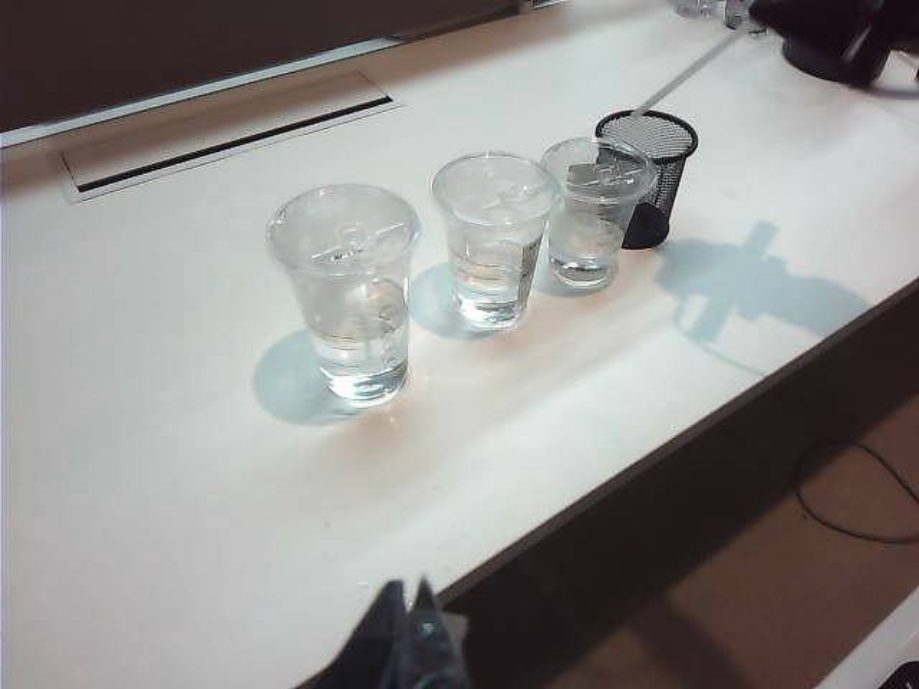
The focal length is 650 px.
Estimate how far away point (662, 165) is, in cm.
57.3
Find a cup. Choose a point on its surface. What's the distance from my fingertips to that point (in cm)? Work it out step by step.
Where the fingertips would meet: pixel (407, 607), depth ≈ 9.5 cm
Cup: pixel (342, 240), depth ≈ 40.5 cm
Ahead = object depth - fingertip depth = 40.5 - 9.5 = 31.0 cm
Right of the fingertips ≈ -7.1 cm
Down from the fingertips ≈ -10.4 cm
Distance = √(ahead² + right² + down²) = √(31.0² + (-7.1)² + (-10.4)²) = 33.5 cm
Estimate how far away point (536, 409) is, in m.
0.501
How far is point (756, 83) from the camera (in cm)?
88.6
